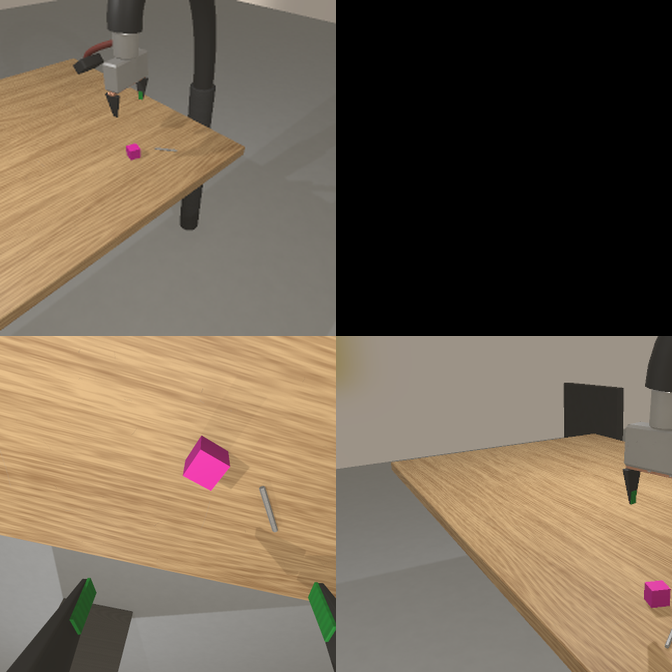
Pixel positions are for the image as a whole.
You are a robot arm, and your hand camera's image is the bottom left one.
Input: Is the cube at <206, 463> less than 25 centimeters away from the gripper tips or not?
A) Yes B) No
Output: A)
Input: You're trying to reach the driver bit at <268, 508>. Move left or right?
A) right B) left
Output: A)
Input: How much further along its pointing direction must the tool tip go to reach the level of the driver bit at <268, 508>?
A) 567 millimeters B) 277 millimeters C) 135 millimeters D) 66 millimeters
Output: C)
